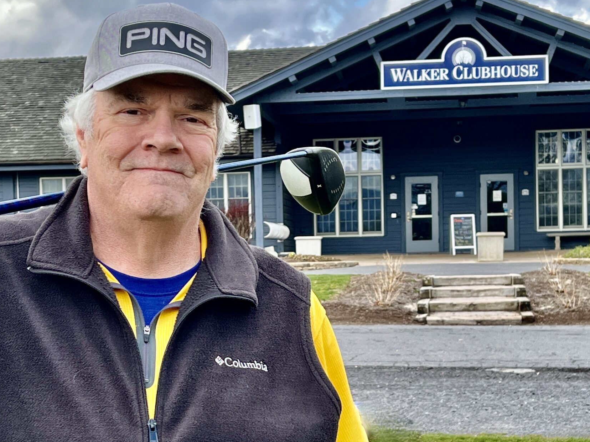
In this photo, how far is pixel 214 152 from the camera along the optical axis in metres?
2.05

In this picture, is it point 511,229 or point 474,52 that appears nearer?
point 474,52

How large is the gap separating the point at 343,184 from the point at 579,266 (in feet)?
40.5

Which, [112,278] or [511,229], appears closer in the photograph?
[112,278]

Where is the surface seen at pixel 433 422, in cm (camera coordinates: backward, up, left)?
(-569, -140, -96)

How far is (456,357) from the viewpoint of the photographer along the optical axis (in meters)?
8.16

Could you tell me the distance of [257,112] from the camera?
16.2 m

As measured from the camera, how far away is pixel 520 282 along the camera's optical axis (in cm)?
1207

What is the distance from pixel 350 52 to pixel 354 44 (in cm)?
56

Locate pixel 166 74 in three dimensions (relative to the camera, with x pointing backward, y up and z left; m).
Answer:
(-1.85, 0.34, 0.29)

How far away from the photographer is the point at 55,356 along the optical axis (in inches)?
67.0

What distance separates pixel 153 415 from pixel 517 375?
6.09 meters

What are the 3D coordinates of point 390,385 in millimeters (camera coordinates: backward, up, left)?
(-6957, -1402, -808)

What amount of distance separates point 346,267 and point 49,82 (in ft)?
39.4

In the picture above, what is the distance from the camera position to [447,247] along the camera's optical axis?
1959 cm

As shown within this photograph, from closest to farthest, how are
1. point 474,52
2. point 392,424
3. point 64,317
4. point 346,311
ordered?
point 64,317
point 392,424
point 346,311
point 474,52

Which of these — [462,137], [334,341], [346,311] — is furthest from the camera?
[462,137]

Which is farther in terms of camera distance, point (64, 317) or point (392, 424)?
point (392, 424)

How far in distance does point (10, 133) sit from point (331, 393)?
19912 millimetres

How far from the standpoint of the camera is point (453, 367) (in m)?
7.70

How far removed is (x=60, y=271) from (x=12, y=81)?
23.0 m

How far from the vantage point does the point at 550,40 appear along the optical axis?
16.1 metres

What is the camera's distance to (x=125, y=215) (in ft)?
6.30
